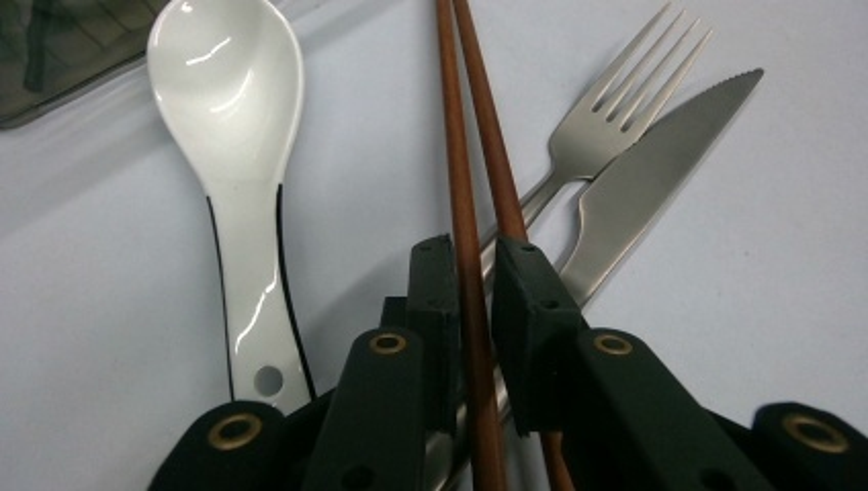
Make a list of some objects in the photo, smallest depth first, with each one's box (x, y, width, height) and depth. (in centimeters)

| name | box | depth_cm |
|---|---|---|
| white ceramic spoon | [147, 0, 164, 413] | 12.8 |
| silver metal knife | [561, 70, 203, 235] | 13.4 |
| silver metal fork | [481, 2, 231, 276] | 15.4 |

